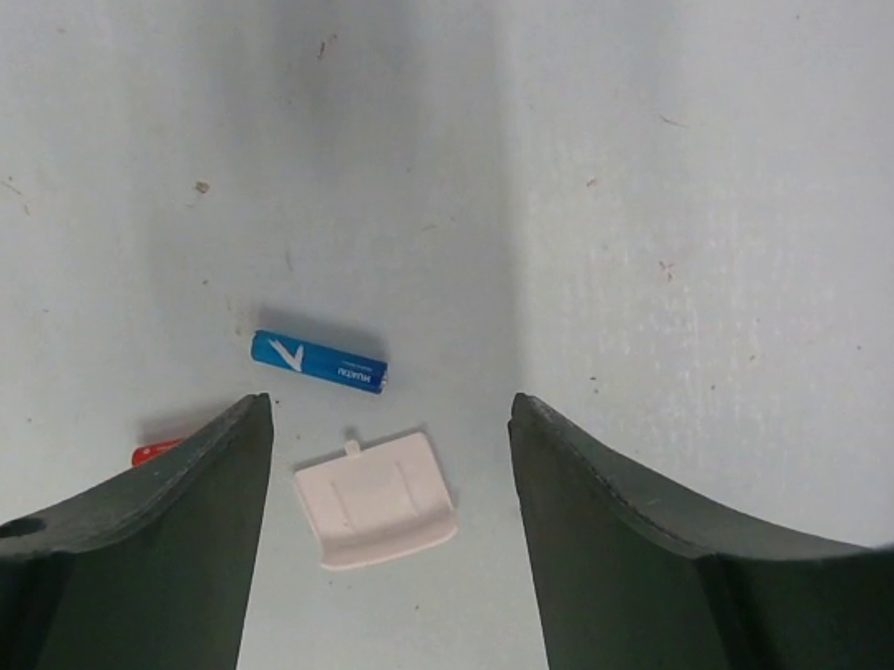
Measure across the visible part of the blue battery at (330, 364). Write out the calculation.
Actual span ≈ 4.4 cm
Edges: (251, 343), (385, 379)
Apparent span = √((385 - 251)² + (379 - 343)²) = 139 px
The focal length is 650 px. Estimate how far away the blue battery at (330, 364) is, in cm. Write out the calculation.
Depth = focal length × actual span / apparent span = 650 × 4.4 / 139 = 20.6 cm
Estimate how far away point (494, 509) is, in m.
0.21
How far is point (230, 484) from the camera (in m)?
0.11
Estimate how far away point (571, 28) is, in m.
0.18
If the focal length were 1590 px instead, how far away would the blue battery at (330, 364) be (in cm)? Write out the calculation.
Depth = focal length × actual span / apparent span = 1590 × 4.4 / 139 = 50.3 cm
